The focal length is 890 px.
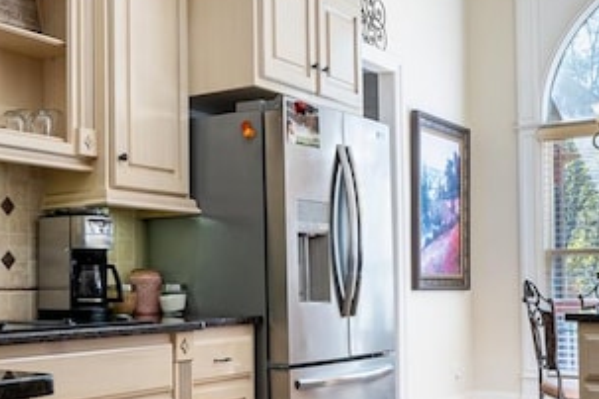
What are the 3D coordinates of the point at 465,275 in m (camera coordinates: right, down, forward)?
(1.20, 0.56, 6.60)

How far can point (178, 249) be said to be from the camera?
11.6ft

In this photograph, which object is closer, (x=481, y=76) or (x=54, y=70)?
(x=54, y=70)

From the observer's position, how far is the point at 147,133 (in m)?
3.30

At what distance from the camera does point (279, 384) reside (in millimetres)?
3300

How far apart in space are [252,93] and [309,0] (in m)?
0.58

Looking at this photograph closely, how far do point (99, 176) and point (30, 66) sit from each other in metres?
0.51

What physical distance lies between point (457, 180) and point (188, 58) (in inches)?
134

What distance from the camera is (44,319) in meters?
3.17

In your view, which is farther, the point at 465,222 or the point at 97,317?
the point at 465,222

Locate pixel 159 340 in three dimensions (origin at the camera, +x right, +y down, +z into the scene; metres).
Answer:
(-0.46, 0.46, 2.85)

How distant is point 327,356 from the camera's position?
3.49 metres

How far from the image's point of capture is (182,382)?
2.95 m

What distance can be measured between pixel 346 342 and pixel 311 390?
0.33 meters

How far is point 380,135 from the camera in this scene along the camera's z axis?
4.09 metres

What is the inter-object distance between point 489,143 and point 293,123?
368 centimetres

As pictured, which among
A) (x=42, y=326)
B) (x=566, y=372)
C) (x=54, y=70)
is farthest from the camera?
(x=566, y=372)

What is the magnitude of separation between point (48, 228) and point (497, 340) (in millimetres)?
4271

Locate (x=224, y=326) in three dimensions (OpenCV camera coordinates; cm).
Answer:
(-27, 46, 318)

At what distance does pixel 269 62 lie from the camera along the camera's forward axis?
3558mm

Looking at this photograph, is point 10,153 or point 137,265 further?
point 137,265

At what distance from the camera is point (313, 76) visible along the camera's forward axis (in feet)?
12.6

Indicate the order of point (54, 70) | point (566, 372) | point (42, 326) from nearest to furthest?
point (42, 326), point (54, 70), point (566, 372)
